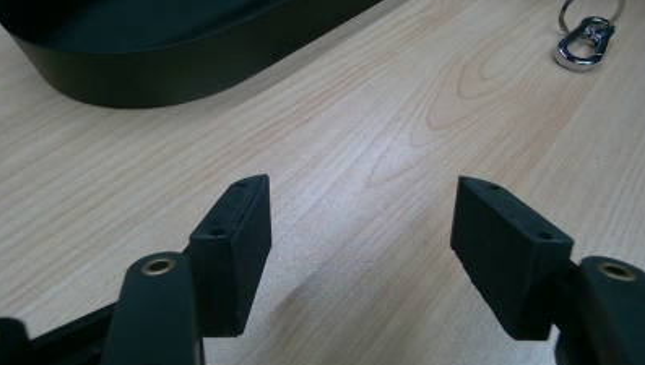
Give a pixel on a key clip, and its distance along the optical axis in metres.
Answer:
(584, 38), 0.200 metres

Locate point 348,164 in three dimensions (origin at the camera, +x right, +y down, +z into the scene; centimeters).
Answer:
(1.1, -0.8, 15.3)

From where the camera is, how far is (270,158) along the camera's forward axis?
15.6cm

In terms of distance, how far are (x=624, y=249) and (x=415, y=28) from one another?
0.524ft

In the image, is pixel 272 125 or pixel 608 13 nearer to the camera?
pixel 272 125

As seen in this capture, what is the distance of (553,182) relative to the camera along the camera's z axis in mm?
145

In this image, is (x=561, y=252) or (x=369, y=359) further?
(x=369, y=359)

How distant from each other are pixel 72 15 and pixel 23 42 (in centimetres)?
8.2

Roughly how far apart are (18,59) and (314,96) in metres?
0.173

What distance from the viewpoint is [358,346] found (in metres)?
0.109

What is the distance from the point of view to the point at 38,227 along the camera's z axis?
136 mm

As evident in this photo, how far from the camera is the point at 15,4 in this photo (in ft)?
0.625

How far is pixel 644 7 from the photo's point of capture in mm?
227

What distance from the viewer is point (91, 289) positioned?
0.122 metres

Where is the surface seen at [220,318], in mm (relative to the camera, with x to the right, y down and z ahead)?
(-21, 28, 72)

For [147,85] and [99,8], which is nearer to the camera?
[147,85]

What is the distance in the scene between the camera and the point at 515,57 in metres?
0.197

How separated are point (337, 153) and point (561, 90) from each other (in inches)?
4.91
